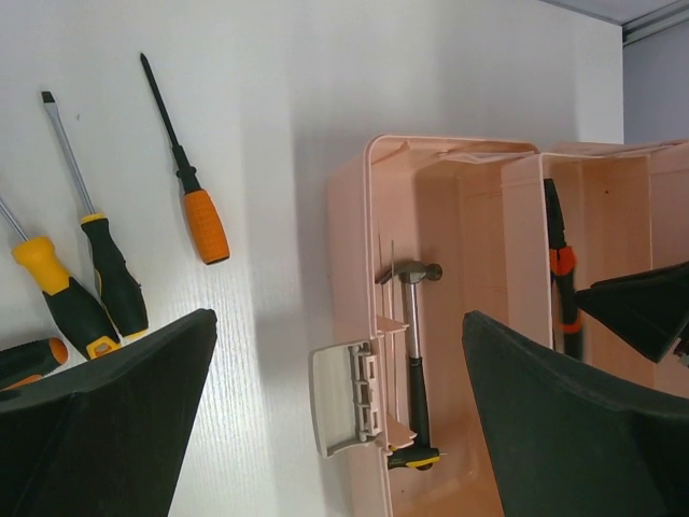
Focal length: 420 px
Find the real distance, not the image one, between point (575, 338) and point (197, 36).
~455 mm
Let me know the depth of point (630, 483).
~63 mm
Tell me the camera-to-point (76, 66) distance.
~330 mm
